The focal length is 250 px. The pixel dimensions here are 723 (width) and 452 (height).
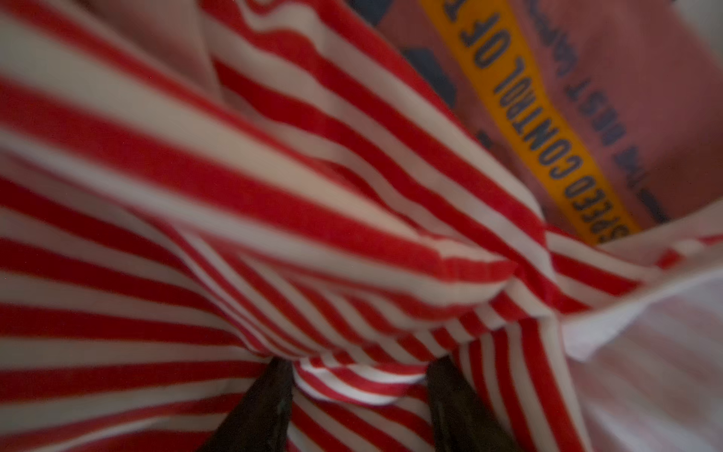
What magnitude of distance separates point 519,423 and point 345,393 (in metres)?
0.055

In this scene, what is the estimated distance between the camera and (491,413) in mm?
68

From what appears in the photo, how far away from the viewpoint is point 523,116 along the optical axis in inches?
3.14

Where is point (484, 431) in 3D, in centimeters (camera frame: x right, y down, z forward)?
(3.0, 4.7, 6.1)

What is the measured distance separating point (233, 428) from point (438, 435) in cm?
6.5

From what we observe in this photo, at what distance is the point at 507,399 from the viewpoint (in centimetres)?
7.1

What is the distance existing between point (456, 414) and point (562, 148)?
8.3cm

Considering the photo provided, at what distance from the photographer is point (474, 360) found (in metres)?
0.079

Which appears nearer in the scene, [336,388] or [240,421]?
[240,421]

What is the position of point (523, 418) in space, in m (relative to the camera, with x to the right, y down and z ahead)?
(0.044, 0.049, 0.068)

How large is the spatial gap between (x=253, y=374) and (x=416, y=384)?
6.2cm

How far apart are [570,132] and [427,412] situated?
104 millimetres

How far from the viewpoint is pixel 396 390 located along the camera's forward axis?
0.094 meters

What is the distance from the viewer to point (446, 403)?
76mm

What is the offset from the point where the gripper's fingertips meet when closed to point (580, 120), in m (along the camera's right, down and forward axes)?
(0.068, -0.081, -0.017)

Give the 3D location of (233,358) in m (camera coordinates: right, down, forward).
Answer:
(-0.047, 0.047, 0.094)

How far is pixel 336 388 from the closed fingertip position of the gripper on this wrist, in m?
0.011

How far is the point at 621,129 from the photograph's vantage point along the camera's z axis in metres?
0.077

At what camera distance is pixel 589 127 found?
7.8cm

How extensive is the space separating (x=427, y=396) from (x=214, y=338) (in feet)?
0.265

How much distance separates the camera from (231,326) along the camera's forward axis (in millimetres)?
92

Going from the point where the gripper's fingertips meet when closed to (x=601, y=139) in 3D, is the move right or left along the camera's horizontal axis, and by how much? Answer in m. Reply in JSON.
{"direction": "right", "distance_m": 0.076}
